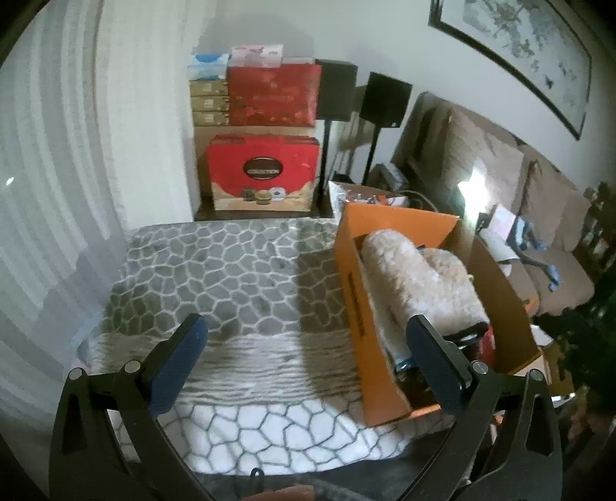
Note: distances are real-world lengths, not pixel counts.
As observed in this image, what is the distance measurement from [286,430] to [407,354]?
151 millimetres

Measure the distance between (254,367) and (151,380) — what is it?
8.38 inches

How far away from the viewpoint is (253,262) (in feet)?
1.206

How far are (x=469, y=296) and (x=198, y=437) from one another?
0.368 m

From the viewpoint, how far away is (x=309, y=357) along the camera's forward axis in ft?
0.869

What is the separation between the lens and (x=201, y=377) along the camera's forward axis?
225 millimetres

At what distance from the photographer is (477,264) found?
1.102 feet

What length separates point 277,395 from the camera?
22.4cm

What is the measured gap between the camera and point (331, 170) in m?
1.182

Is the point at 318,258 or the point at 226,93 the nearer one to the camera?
the point at 318,258

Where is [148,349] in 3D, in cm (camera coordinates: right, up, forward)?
(-20.1, -12.9, 23.6)

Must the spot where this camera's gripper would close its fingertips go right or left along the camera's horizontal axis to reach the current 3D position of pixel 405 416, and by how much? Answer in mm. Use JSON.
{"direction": "right", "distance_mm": 80}

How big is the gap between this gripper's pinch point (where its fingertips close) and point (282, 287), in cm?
21.3

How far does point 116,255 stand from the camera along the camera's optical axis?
40.5cm

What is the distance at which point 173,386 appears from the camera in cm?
6.8

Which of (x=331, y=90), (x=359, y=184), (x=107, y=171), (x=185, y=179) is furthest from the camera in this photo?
(x=359, y=184)

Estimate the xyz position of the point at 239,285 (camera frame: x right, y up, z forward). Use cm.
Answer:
(-9.6, -5.3, 33.2)

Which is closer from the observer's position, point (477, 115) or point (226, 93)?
point (226, 93)

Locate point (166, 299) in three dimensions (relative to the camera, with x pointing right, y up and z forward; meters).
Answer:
(-0.201, -0.073, 0.296)

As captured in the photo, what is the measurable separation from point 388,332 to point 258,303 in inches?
6.82

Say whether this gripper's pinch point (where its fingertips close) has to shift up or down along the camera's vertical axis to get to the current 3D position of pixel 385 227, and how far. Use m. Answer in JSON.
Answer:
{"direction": "up", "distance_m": 0.071}

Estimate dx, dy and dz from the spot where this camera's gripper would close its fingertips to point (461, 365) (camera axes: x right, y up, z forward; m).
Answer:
(0.055, -0.006, -0.067)

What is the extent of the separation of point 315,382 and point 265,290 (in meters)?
0.145

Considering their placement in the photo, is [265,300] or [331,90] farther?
[331,90]

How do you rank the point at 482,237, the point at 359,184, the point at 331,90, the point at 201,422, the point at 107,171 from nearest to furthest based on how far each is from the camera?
the point at 201,422
the point at 107,171
the point at 331,90
the point at 482,237
the point at 359,184

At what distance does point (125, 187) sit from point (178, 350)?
419mm

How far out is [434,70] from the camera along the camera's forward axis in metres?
0.785
